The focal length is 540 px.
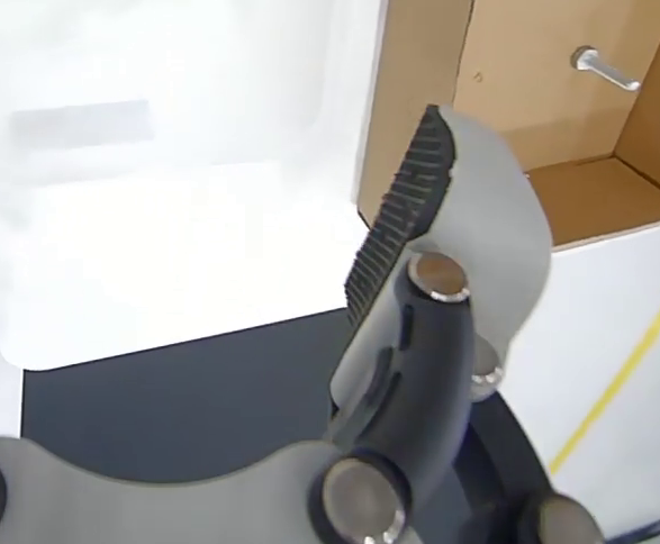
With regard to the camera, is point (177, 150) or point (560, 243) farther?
point (560, 243)

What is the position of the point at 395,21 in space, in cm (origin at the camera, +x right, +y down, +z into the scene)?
(3.6, -13.0, 28.7)

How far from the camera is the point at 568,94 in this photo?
391mm

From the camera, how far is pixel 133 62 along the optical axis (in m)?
0.253

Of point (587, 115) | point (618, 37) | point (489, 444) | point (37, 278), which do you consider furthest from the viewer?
point (587, 115)

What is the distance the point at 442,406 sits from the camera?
0.081 meters

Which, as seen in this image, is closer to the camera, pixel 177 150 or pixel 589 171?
pixel 177 150

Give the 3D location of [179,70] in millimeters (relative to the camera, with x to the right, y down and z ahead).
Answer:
(-80, -104, 268)

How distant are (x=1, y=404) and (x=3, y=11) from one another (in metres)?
1.751

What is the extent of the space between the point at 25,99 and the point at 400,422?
25.5cm

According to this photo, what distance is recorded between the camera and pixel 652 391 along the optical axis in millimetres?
3247

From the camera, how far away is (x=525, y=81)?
36.6 cm

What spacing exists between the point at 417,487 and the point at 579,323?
8.326ft

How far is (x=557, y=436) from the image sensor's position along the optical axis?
3.268 metres

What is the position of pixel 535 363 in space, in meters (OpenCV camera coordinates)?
(0.774, 0.350, 2.578)

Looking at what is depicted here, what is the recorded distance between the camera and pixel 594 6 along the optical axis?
0.343 m

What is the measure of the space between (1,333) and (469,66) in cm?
36.3

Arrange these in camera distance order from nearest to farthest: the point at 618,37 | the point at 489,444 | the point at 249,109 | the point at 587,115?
the point at 489,444
the point at 249,109
the point at 618,37
the point at 587,115

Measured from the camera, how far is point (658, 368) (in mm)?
3050

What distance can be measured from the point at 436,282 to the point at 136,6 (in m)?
0.217

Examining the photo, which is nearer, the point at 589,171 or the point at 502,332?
the point at 502,332

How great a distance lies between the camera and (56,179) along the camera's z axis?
0.287m
